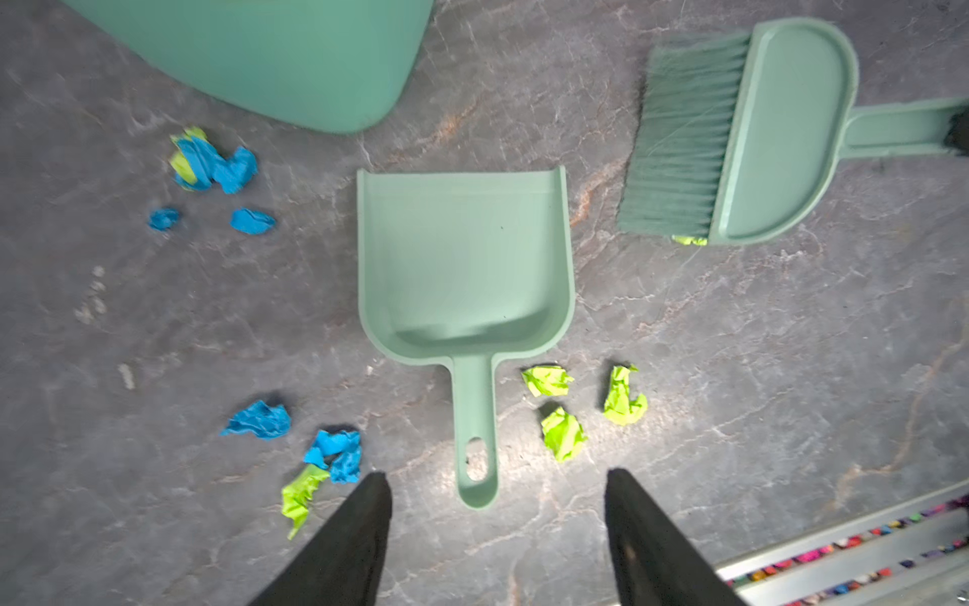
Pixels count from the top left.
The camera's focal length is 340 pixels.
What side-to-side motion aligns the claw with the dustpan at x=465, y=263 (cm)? 1.5 centimeters left to line up with the dustpan at x=465, y=263.
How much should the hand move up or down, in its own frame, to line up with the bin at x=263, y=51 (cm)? The up/down move of the end effector in its own frame that lines it up with the bin at x=263, y=51 is 11.2 centimeters up.
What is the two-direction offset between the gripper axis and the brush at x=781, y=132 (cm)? The sideways and vertical offset from the gripper's axis to the brush at x=781, y=132 is 17.2 centimeters right and 8.0 centimeters up.
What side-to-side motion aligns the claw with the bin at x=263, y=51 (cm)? 10.0 centimeters left to line up with the bin at x=263, y=51.
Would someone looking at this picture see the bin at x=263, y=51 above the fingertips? Yes.
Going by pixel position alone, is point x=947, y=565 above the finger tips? No.
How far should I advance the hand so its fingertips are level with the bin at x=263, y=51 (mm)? 123 millimeters forward.
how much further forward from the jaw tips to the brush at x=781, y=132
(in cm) About 15.4 centimeters along the axis.
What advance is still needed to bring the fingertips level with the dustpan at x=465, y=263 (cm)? 17.1 centimeters.
